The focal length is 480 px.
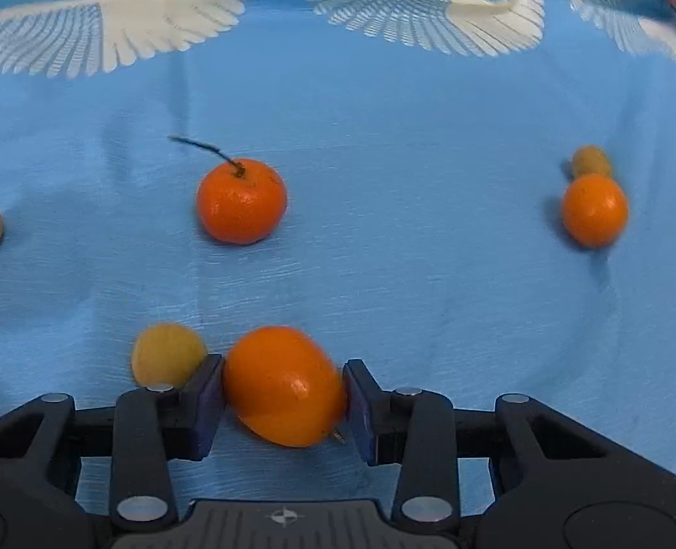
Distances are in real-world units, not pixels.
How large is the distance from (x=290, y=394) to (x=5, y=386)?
0.110 m

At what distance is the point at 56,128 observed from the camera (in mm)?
236

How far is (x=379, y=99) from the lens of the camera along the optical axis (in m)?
0.286

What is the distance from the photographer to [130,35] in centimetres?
30.9

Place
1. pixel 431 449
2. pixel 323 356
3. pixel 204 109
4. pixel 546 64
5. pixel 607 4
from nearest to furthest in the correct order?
pixel 431 449 → pixel 323 356 → pixel 204 109 → pixel 546 64 → pixel 607 4

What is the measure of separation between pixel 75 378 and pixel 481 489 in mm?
139

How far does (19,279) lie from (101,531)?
0.162 metres

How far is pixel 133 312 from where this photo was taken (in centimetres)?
17.1

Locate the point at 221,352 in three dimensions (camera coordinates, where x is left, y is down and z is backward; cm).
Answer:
(4.1, 2.8, -16.7)

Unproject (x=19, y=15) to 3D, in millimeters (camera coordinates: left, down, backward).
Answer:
(280, -233, -318)

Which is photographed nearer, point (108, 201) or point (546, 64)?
point (108, 201)

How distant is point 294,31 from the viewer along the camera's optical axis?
33.3cm

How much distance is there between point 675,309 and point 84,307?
0.275 meters

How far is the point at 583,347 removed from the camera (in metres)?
0.184

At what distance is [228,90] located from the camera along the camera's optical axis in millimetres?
274

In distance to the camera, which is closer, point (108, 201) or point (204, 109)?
point (108, 201)

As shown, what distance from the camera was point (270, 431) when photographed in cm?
12.1

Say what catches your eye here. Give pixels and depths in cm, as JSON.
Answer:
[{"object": "yellowish fruit", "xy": [168, 356], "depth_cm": 14.7}]
